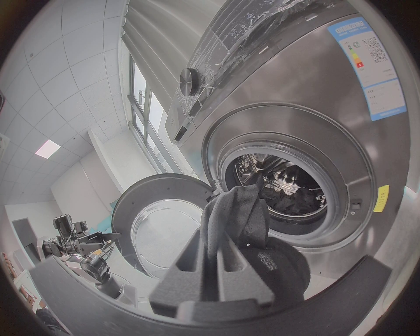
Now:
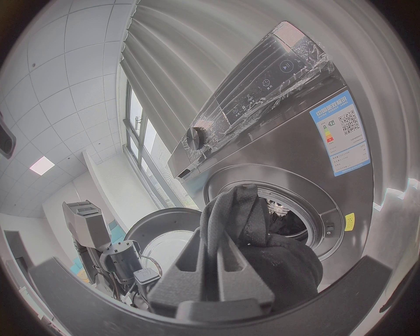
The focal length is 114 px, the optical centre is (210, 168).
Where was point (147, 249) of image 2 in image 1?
[138, 218]
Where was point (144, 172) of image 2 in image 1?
[150, 149]
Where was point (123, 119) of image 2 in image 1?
[127, 95]
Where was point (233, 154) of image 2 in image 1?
[234, 93]
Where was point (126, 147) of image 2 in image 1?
[131, 124]
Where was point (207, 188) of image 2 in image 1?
[205, 148]
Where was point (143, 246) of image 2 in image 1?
[133, 215]
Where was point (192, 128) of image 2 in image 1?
[186, 70]
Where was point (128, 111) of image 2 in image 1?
[132, 86]
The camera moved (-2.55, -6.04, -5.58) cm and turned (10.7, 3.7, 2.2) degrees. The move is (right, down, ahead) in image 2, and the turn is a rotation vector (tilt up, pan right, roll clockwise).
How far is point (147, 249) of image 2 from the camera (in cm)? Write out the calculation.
In image 1: (138, 218)
Lens distortion: too large to triangulate
Depth ≈ 31.8 cm
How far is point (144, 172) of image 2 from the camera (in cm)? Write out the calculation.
In image 1: (150, 149)
Lens distortion: too large to triangulate
Depth ≈ 338.0 cm
